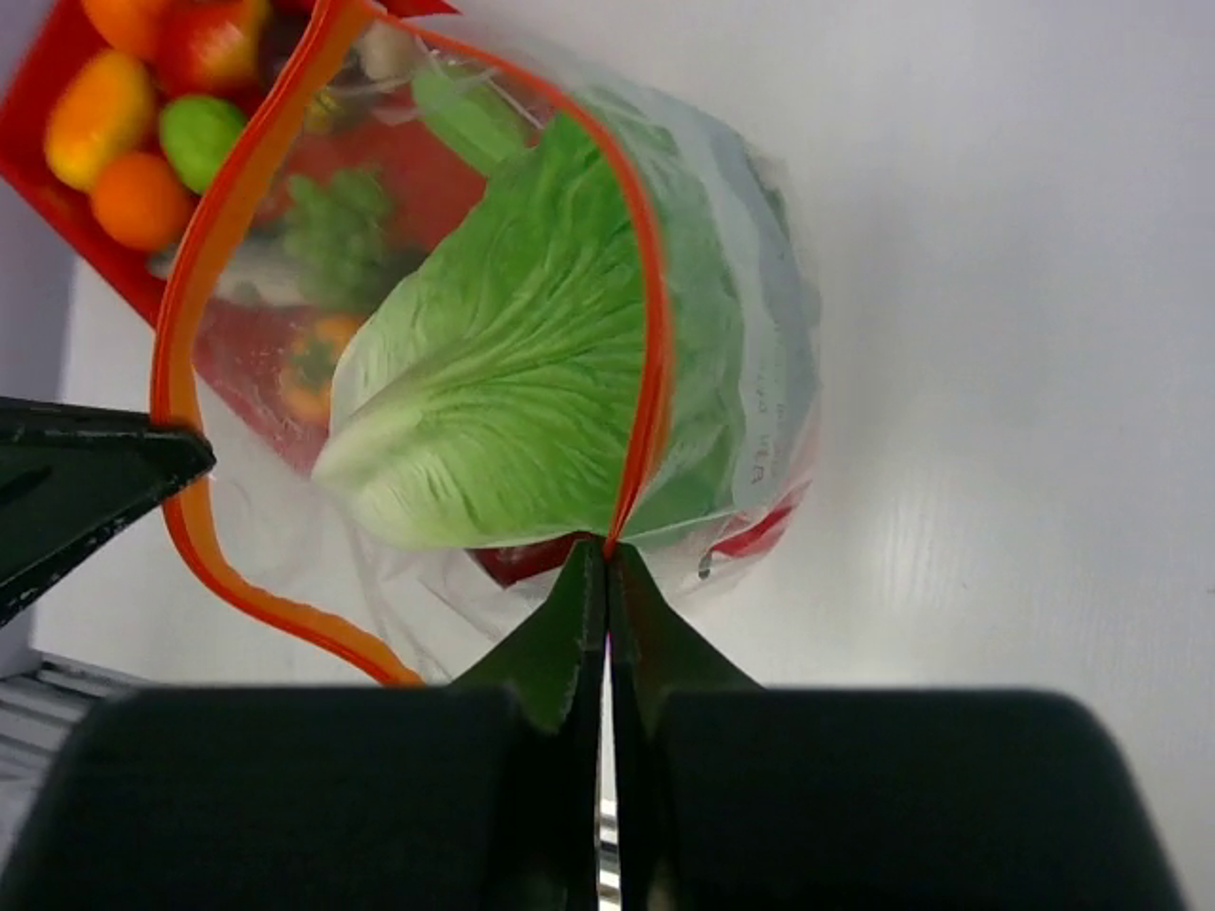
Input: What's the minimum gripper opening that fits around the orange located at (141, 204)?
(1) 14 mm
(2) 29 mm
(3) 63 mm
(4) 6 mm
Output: 3
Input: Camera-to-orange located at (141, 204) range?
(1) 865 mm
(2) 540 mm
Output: 2
